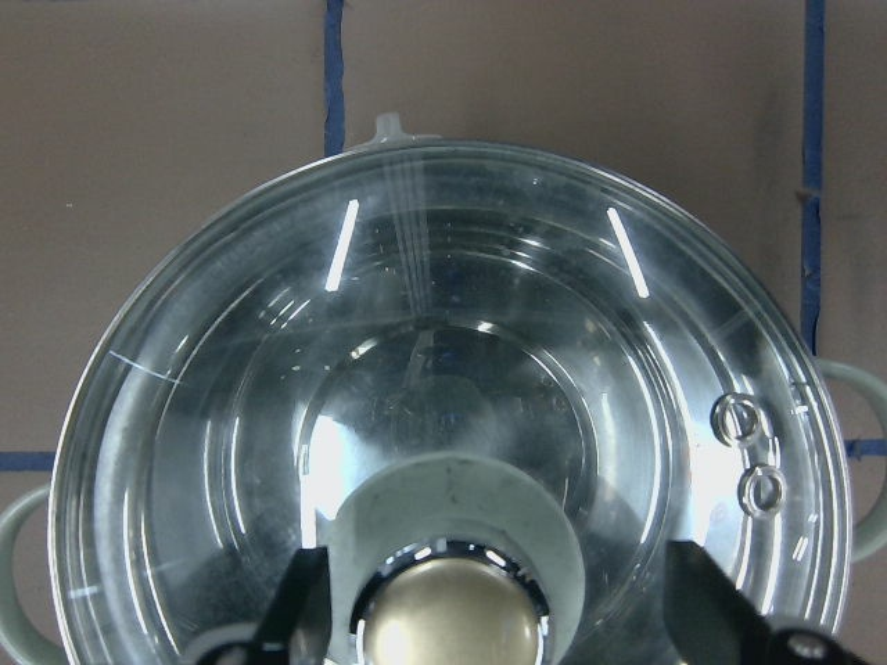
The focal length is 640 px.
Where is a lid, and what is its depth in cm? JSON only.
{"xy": [564, 401], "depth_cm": 28.7}
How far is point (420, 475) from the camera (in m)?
0.162
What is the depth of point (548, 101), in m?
0.322
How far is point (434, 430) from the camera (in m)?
0.296
